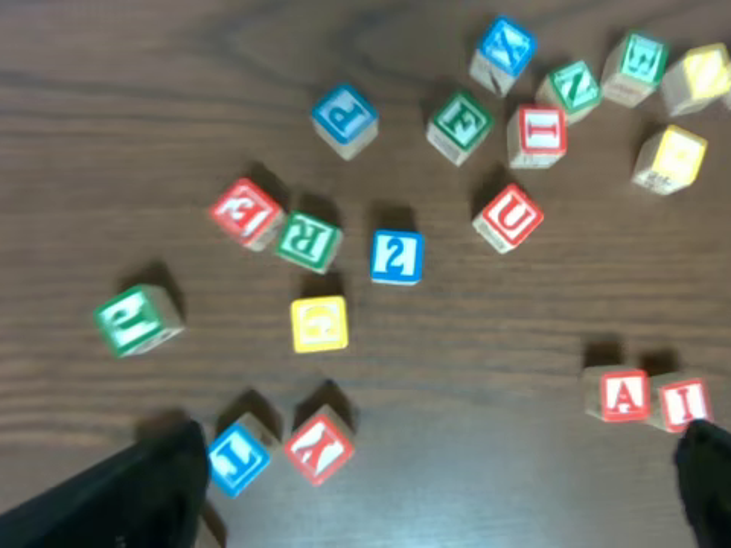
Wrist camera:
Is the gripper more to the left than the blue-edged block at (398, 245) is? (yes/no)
no
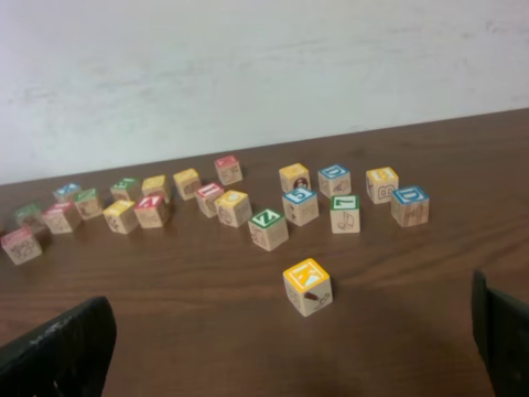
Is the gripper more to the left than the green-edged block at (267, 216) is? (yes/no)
no
